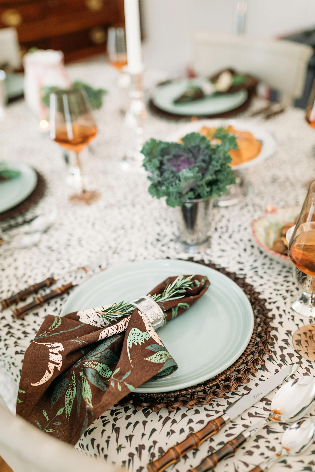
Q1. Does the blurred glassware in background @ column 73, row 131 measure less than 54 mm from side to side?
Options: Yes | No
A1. No

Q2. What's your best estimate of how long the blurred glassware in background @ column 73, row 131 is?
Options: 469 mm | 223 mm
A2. 223 mm

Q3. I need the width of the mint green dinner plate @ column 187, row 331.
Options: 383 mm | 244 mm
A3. 244 mm

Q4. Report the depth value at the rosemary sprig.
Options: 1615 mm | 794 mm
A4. 794 mm

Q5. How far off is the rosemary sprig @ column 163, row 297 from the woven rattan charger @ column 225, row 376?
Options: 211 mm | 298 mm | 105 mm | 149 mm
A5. 149 mm

